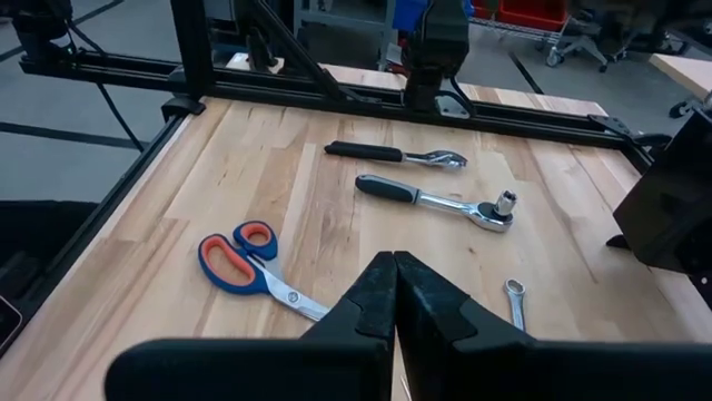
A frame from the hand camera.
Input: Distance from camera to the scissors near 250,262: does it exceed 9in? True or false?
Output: true
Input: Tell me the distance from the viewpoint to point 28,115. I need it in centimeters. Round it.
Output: 181cm
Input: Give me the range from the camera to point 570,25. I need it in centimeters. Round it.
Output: 316cm
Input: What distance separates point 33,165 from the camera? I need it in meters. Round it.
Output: 1.56m
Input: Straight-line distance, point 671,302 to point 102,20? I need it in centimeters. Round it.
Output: 360cm
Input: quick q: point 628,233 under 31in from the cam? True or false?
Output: true
